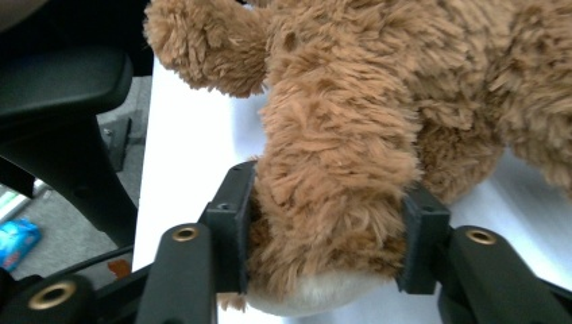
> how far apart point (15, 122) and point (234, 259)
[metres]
Approximately 0.268 metres.
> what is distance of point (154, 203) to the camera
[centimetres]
Approximately 19.8 centimetres.
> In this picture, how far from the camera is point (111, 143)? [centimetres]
Approximately 124.9 centimetres.
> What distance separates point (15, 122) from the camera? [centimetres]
Approximately 23.7 centimetres.
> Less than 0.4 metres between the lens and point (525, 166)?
Yep.
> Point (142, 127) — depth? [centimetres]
Approximately 132.4 centimetres.
